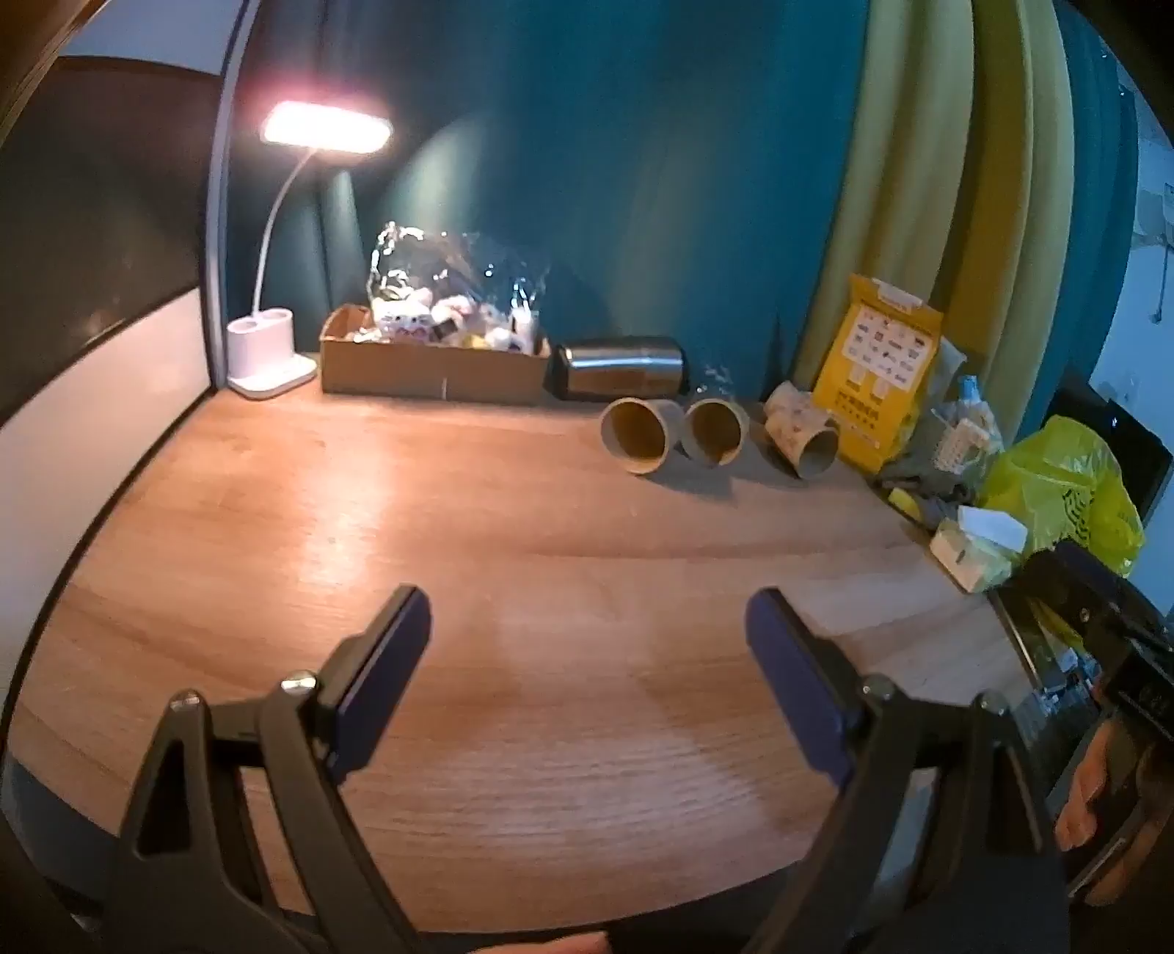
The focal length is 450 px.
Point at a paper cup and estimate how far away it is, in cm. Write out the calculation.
Location: (637, 432)
Opposite edges: (639, 474), (642, 400)
Size in pixels = sqrt((642 - 639)**2 + (474 - 400)**2) = 74 px
Physical size ~ 7.5 cm
Depth = focal length * physical size / size in pixels = 450 * 7.5 / 74 = 45.6 cm
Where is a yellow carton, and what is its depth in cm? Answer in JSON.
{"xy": [878, 362], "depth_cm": 50.7}
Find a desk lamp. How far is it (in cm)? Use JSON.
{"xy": [263, 362], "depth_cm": 40.8}
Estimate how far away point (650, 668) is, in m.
0.26
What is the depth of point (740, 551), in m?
0.37
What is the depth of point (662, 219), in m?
0.51
